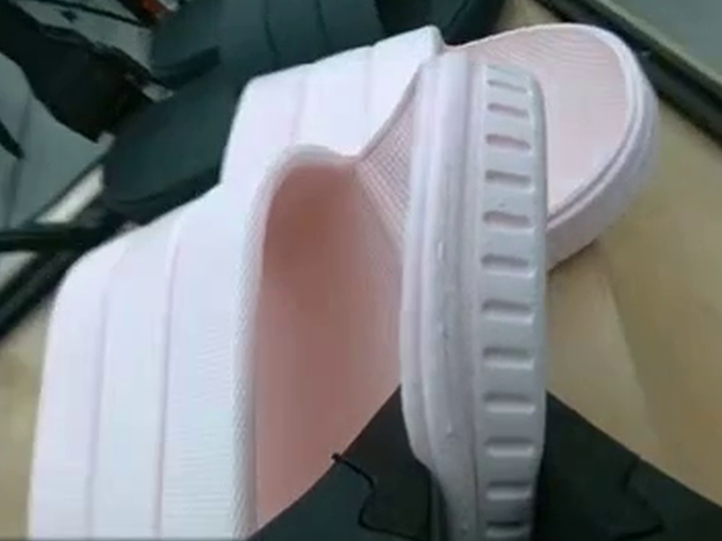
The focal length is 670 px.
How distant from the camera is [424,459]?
0.07 m

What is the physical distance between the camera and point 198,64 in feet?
1.22

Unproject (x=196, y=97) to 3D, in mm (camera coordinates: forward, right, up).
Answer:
(343, -82, 87)

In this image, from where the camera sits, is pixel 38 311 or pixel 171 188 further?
pixel 38 311

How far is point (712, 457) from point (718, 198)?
0.442ft

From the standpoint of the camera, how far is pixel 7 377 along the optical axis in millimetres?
792

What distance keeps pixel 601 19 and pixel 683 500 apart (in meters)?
0.43

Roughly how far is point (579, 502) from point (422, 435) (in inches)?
0.77

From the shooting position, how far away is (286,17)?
28.8 cm

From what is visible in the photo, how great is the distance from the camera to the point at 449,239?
0.08 meters

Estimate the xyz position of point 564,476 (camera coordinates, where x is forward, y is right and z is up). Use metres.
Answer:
(0.069, 0.022, -0.022)

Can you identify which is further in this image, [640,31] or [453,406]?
[640,31]

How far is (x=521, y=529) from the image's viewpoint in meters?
0.08

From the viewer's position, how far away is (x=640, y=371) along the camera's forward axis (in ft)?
1.03

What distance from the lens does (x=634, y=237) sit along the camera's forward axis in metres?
0.35

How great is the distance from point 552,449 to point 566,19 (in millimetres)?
455

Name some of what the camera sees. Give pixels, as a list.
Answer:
- outer pink slide (352,286)
